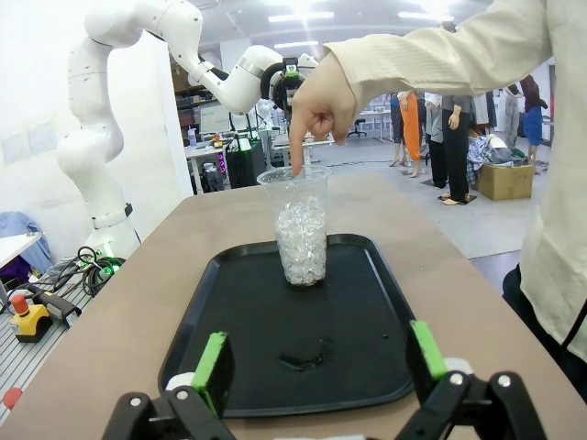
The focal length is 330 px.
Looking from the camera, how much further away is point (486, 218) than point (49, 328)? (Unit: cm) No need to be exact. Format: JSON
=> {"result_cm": 198}
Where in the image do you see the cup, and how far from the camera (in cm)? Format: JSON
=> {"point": [301, 225], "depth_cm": 39}
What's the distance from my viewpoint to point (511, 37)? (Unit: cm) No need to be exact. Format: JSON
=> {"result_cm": 29}
